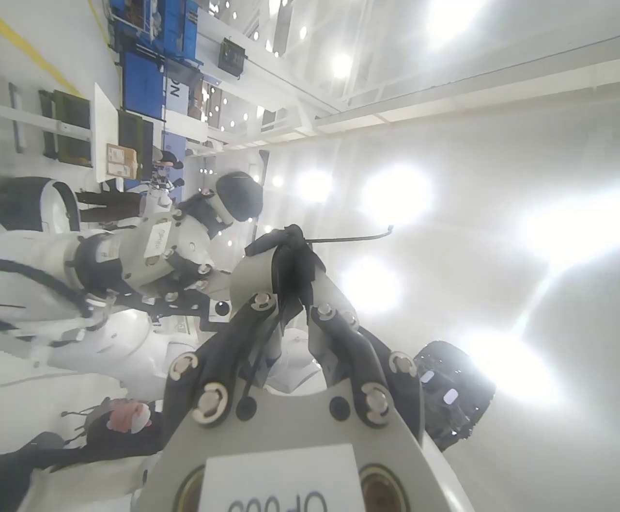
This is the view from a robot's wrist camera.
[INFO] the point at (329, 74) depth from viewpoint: 3.32 metres
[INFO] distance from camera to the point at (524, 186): 1.71 metres
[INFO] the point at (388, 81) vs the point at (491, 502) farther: the point at (388, 81)
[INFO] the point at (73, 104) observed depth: 1.78 metres
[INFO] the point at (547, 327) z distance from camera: 1.55 metres
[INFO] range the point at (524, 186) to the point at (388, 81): 1.83 metres
